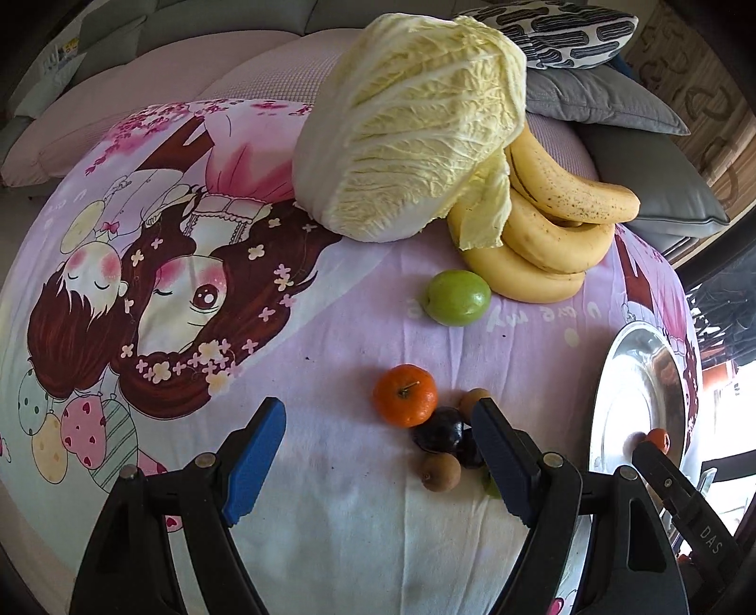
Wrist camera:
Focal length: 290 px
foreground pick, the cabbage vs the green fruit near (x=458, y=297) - The cabbage
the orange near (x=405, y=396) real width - 0.036 meters
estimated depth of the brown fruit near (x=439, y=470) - 0.153 meters
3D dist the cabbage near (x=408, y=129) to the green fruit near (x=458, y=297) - 0.109 meters
